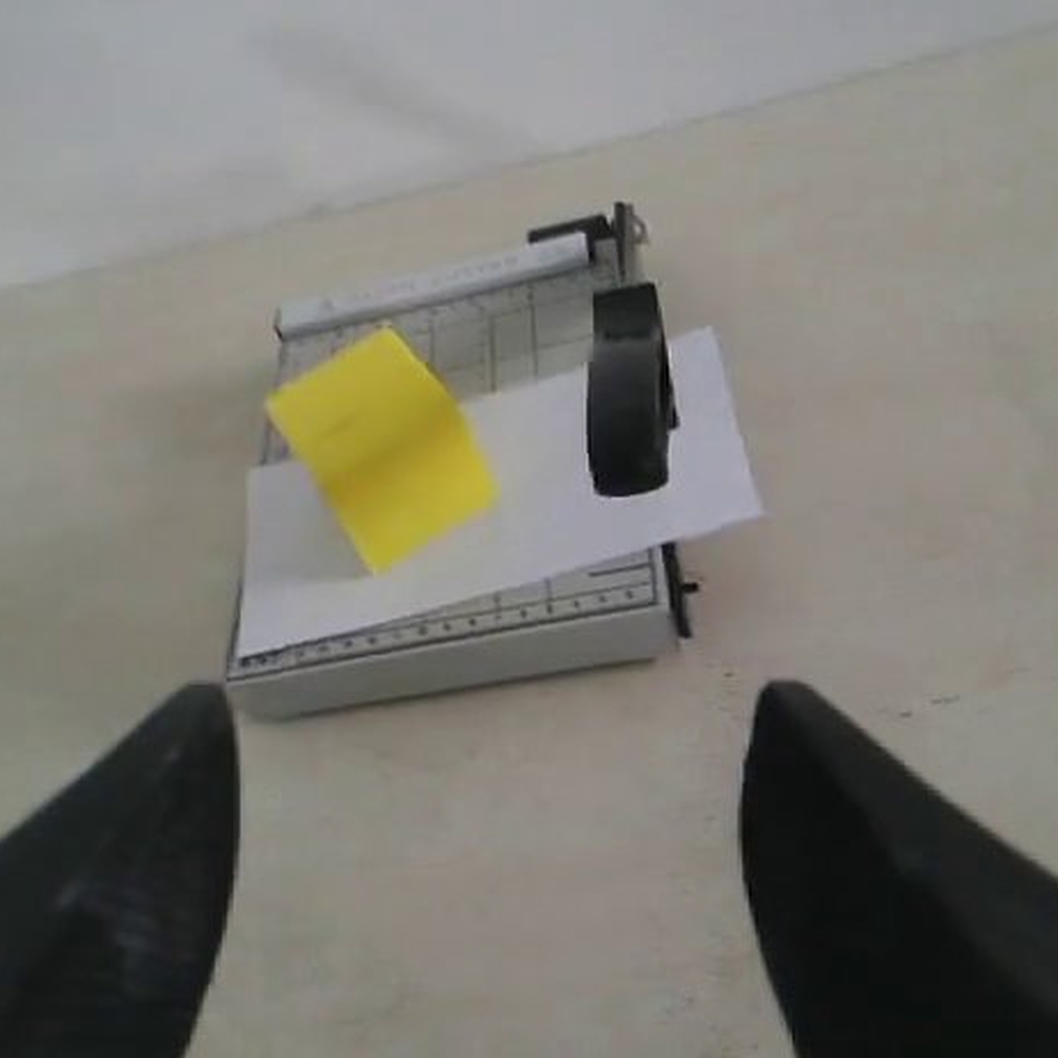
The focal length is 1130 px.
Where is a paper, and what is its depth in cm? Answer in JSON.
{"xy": [372, 422], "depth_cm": 42.3}
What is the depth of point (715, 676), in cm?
42.3
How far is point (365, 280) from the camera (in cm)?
65.0
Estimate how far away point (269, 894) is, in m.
0.421
